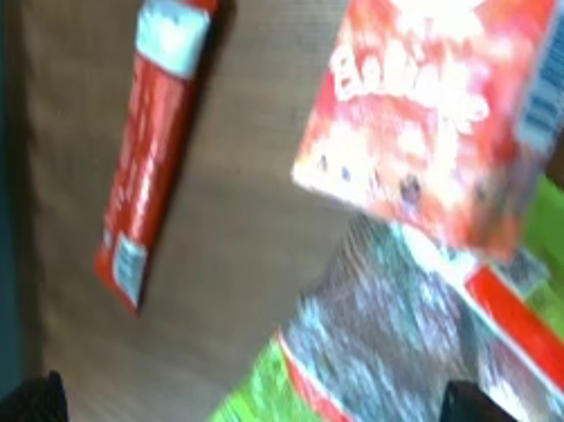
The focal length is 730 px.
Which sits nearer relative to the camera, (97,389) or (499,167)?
(499,167)

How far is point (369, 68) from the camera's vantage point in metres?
0.173

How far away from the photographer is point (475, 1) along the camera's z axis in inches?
6.23

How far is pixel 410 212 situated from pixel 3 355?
32.1cm

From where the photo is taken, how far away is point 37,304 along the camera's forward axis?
40.3 cm

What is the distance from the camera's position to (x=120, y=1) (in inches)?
11.80

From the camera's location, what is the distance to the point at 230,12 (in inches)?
10.08

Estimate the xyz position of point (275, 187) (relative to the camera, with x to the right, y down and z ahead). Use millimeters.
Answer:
(-3, -9, 257)

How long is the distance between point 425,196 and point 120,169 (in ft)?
0.568

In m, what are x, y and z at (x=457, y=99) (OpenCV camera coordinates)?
(0.038, -0.024, 0.159)

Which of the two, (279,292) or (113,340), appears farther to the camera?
(113,340)

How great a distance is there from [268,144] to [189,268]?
72mm

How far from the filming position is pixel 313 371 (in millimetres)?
232

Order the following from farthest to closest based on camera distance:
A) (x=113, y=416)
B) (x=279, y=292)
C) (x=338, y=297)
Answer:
(x=113, y=416), (x=279, y=292), (x=338, y=297)

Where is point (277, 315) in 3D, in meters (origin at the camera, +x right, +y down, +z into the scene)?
(-0.002, 0.037, 0.270)

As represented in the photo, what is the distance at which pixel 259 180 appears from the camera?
26.2cm

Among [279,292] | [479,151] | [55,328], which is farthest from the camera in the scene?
[55,328]

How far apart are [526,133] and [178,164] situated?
0.539 ft

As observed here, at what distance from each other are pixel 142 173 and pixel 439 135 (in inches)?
6.21

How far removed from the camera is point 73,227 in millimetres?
361

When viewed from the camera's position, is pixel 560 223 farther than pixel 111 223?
No

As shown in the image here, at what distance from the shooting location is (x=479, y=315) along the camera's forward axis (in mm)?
181

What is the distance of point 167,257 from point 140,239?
1.4 cm
